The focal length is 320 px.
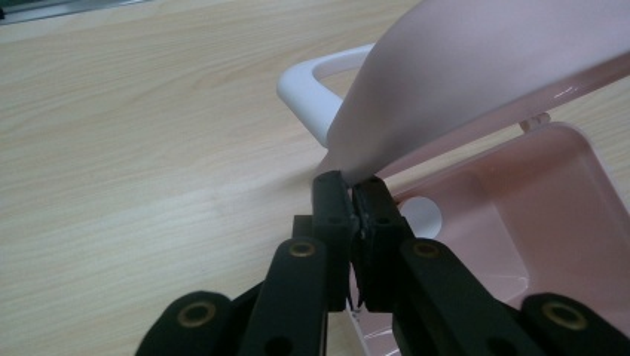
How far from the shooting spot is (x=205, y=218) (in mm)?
314

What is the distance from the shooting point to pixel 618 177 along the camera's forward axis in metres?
0.391

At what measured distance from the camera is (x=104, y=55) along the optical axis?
33.2cm

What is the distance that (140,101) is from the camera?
1.075 feet

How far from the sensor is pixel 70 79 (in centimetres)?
32.2

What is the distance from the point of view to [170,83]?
33.6 cm

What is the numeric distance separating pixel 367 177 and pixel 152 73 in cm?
31.8

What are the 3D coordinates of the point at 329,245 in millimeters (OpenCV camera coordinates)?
(3, 17, 80)

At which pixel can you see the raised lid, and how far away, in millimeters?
(476, 73), 65 millimeters

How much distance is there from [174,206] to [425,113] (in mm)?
291

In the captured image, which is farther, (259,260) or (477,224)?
(477,224)

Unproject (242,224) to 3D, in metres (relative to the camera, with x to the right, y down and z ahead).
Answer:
(-0.071, 0.046, 0.317)

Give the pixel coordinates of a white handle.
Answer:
(315, 85)

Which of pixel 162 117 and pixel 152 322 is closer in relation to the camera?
pixel 152 322

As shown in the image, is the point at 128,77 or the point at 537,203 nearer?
the point at 537,203

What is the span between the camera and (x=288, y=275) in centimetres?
6.5

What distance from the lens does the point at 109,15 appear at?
0.341m

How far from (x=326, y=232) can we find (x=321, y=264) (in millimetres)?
13

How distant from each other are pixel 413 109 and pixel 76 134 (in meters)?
0.351
